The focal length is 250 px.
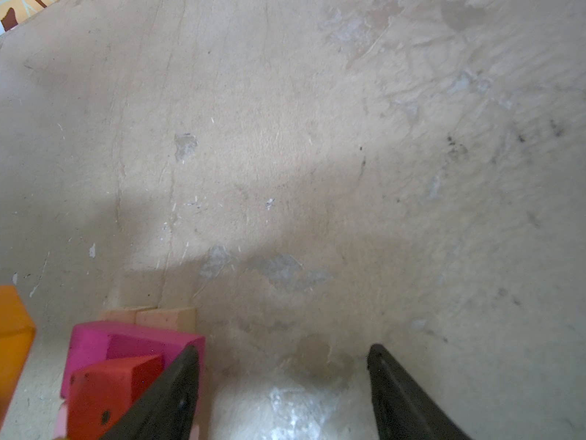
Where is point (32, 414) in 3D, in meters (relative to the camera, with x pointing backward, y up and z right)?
(-0.140, -0.108, -0.155)

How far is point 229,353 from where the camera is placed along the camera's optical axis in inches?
4.65

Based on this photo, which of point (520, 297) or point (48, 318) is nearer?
point (520, 297)

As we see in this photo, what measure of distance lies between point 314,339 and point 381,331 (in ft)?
0.093

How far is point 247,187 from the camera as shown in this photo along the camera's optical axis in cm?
13.2

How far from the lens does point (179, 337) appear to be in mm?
103

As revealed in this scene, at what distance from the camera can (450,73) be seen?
117 mm

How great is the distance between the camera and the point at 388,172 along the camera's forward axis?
11.5cm

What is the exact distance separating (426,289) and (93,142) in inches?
8.63

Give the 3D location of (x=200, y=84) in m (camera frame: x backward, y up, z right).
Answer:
(-0.153, 0.079, -0.058)

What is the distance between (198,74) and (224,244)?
10.5 centimetres

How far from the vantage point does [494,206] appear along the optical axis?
0.103 meters

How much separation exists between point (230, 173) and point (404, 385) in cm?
11.5

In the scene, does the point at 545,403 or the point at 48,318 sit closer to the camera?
the point at 545,403

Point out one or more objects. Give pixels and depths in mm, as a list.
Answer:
- magenta block (129,339): 99 mm

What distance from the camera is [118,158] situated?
159 mm

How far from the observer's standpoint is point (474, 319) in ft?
0.321

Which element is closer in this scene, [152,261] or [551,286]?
[551,286]
